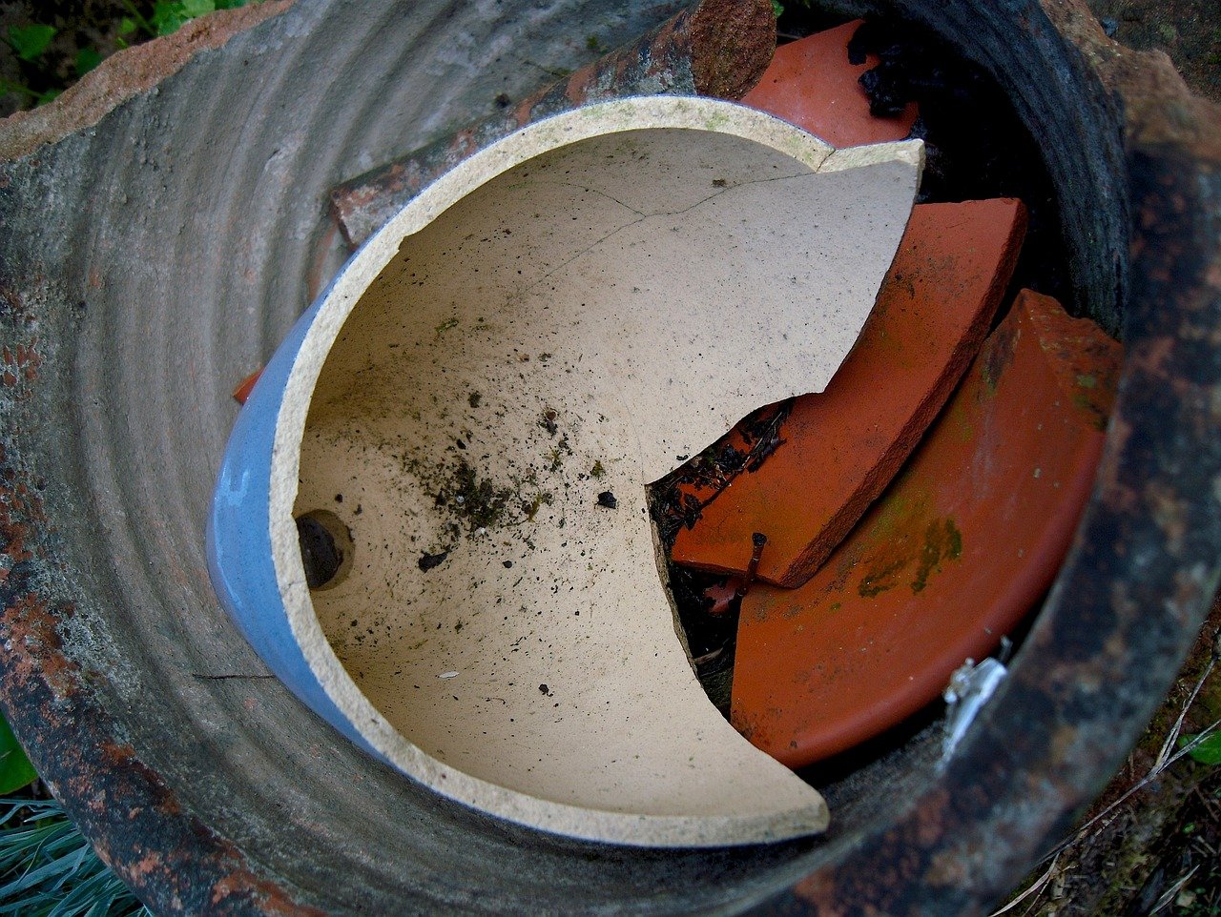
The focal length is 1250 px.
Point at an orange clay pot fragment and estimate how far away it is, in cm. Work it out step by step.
Pixel: (937, 546)
Edges: (768, 751), (1106, 337)
Span in pixels = sqrt((1106 - 768)^2 + (751 - 337)^2) = 534 px
Actual span: about 12.8 cm
Depth = focal length * actual span / span in pixels = 1250 * 12.8 / 534 = 30.0 cm
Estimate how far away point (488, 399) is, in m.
0.387
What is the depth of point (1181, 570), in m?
0.222
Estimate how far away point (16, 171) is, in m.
0.339
